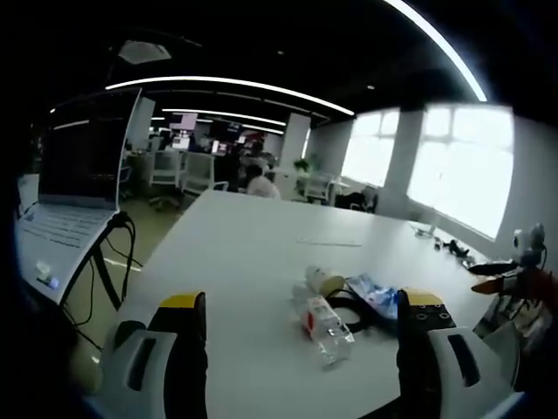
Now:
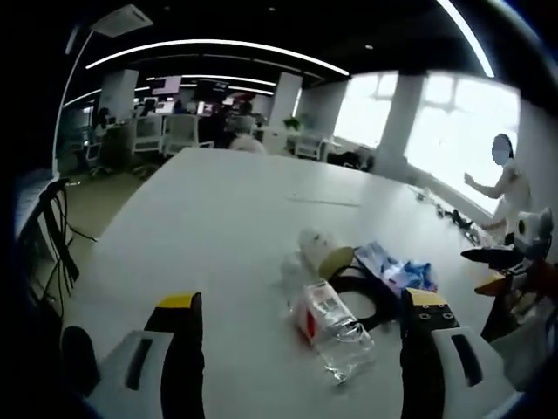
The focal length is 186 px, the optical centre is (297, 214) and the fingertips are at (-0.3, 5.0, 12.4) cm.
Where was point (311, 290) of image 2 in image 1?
[312, 301]
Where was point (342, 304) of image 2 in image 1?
[332, 311]
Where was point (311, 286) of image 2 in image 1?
[312, 299]
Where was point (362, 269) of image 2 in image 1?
[351, 292]
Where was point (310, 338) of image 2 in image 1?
[310, 331]
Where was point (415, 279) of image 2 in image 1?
[387, 298]
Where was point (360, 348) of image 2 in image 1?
[343, 338]
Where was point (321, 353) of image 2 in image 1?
[318, 342]
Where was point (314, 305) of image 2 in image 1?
[313, 310]
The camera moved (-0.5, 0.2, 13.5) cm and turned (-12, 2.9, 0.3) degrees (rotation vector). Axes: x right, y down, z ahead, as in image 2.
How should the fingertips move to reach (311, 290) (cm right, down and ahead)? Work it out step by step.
Match in image 1: (312, 301)
Lens distortion: too large to triangulate
Depth by eye ~ 19.9 cm
Right of the camera ~ 1.6 cm
Down from the camera ~ 8.6 cm
From the fingertips = (right, down, depth) - fingertips = (1.6, 8.6, 19.9) - (-0.3, 5.0, 12.4) = (1.9, 3.6, 7.5) cm
Between the fingers? no
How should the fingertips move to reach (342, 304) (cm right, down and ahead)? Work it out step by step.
Match in image 1: (332, 311)
Lens distortion: too large to triangulate
Depth by eye ~ 18.7 cm
Right of the camera ~ 5.0 cm
Down from the camera ~ 10.0 cm
From the fingertips = (right, down, depth) - fingertips = (5.0, 10.0, 18.7) - (-0.3, 5.0, 12.4) = (5.3, 5.0, 6.3) cm
Between the fingers? no
